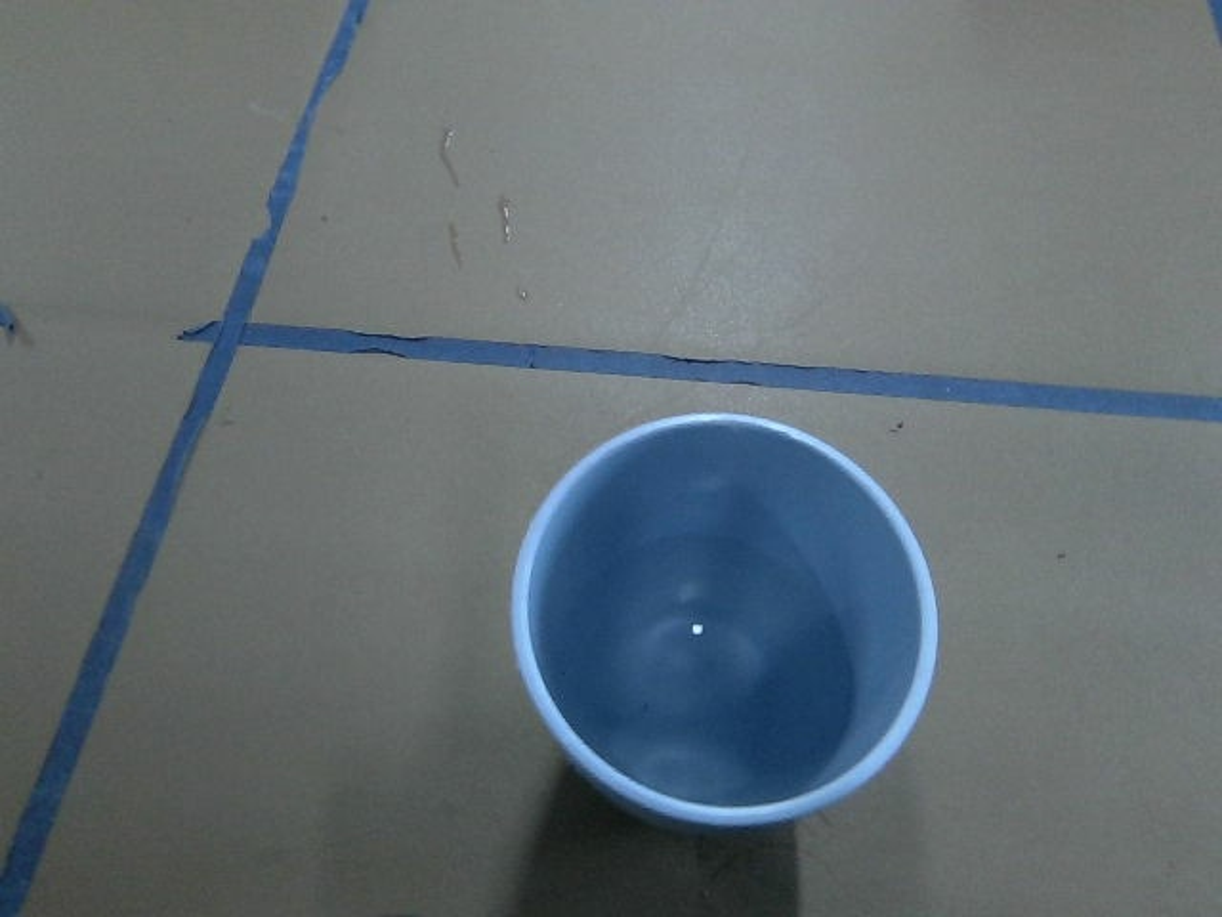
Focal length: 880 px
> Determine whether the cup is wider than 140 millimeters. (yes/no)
no
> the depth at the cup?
250 millimeters
